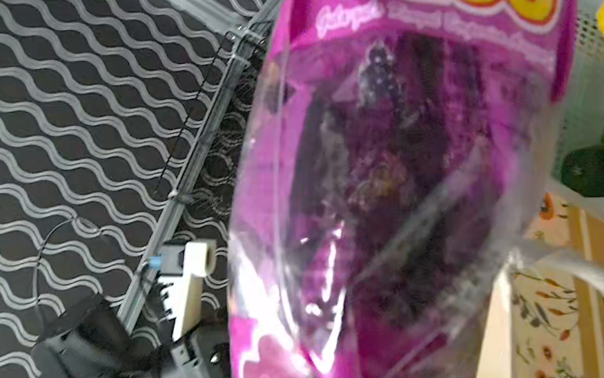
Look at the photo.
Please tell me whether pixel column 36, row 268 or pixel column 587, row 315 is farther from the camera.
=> pixel column 36, row 268
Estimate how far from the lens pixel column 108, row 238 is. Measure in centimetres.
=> 84.1
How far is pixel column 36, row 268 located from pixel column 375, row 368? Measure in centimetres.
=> 83.8
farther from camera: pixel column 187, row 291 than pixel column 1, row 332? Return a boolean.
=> false
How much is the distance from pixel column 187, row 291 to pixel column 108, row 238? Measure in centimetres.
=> 43.8
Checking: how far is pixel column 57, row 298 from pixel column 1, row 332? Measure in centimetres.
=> 8.0
